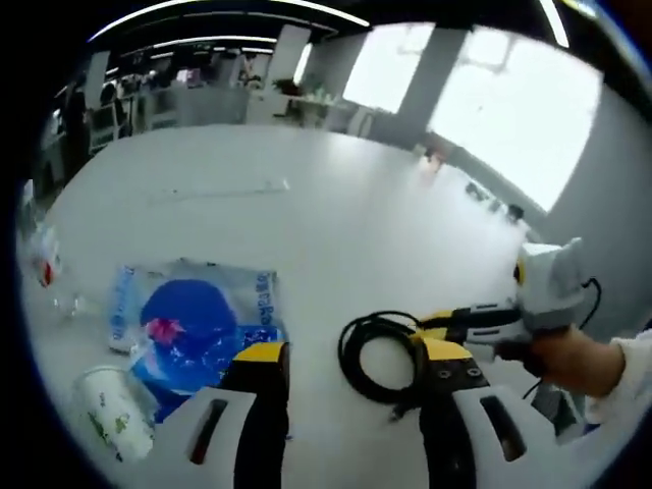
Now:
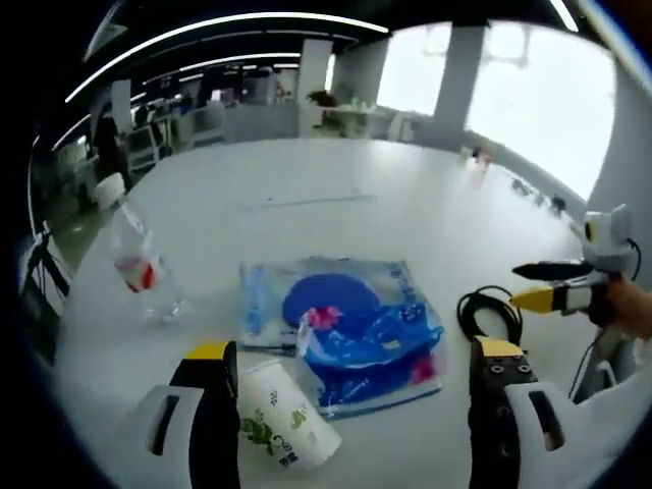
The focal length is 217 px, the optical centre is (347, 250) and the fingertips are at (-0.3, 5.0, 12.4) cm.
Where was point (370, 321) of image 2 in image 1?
[211, 342]
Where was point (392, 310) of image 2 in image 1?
[239, 332]
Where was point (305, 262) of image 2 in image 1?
[172, 265]
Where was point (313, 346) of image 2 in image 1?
[147, 360]
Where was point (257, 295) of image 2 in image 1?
[125, 298]
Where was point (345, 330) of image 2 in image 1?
[184, 348]
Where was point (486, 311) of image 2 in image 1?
[385, 341]
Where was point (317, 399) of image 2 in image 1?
[155, 415]
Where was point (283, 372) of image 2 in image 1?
[116, 379]
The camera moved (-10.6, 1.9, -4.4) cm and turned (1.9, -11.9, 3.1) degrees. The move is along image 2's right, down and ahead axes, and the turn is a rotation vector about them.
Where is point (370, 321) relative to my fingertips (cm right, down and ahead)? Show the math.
Same point in image 1: (211, 342)
Lens distortion: too large to triangulate
Estimated depth ≈ 21.0 cm
Right of the camera ≈ 2.3 cm
Down from the camera ≈ 7.2 cm
Offset = (right, down, depth) − fingertips = (2.3, 7.2, 21.0) − (-0.3, 5.0, 12.4) = (2.6, 2.2, 8.6) cm
Between the fingers? no
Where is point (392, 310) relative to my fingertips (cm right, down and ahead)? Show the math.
Same point in image 1: (239, 332)
Lens distortion: too large to triangulate
Estimated depth ≈ 22.1 cm
Right of the camera ≈ 4.8 cm
Down from the camera ≈ 6.3 cm
Offset = (right, down, depth) − fingertips = (4.8, 6.3, 22.1) − (-0.3, 5.0, 12.4) = (5.1, 1.3, 9.7) cm
Between the fingers? no
